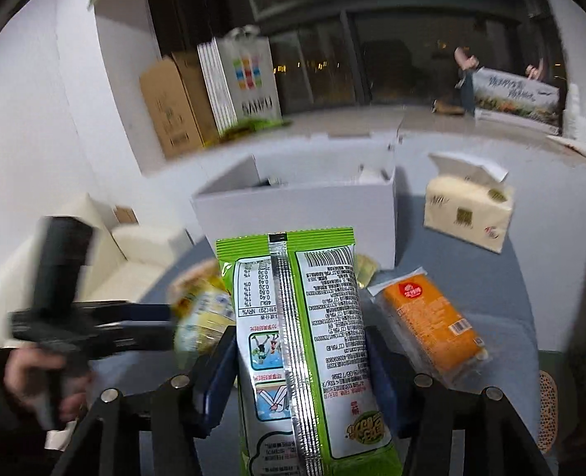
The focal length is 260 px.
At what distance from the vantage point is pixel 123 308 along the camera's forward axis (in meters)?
0.21

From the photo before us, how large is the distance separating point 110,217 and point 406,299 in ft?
5.06

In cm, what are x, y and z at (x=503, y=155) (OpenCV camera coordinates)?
(38.7, -17.0, 33.4)

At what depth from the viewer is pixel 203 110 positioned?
2.709ft

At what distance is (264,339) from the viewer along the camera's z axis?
0.331 feet

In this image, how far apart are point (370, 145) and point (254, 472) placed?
46.4 centimetres

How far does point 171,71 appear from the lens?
0.69 meters

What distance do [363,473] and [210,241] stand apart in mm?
383

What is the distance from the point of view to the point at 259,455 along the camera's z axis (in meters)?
0.07

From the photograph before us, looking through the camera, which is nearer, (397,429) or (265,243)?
(397,429)

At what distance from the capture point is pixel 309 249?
0.13 metres

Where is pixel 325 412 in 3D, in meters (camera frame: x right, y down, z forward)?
(0.013, 0.069, 0.083)

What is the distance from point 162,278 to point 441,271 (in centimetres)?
45.7

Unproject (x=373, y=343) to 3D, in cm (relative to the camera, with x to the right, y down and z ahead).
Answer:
(3.4, 4.4, 9.7)

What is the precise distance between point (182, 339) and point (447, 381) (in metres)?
0.26

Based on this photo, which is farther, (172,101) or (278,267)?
(172,101)

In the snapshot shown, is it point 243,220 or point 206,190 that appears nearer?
point 243,220

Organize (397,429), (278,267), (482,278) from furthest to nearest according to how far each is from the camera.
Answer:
(482,278), (278,267), (397,429)

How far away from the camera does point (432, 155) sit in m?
0.32

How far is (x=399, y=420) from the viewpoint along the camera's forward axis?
0.187ft

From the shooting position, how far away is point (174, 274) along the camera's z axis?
425 mm

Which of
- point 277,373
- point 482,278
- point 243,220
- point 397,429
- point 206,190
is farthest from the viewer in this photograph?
point 206,190

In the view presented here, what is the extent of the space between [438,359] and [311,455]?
0.535ft
